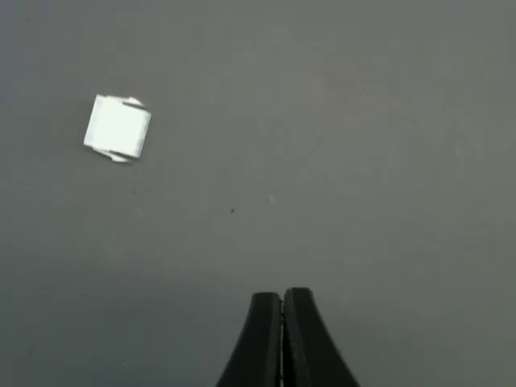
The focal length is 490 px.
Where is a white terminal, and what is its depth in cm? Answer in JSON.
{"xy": [118, 129], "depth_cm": 23.5}
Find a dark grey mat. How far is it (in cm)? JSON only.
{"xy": [363, 161], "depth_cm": 24.1}
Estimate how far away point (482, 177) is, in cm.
24.0
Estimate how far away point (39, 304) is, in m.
0.248
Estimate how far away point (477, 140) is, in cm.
24.0
